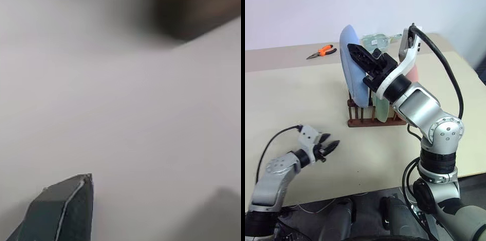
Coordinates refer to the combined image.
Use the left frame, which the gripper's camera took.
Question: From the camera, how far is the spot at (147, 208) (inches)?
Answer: 4.1 inches

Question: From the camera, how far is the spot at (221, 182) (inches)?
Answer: 4.4 inches

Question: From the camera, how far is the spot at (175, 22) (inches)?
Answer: 5.5 inches

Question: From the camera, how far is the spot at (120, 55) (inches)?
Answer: 5.4 inches

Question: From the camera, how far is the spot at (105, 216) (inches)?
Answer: 4.0 inches

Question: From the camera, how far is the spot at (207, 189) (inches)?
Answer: 4.3 inches

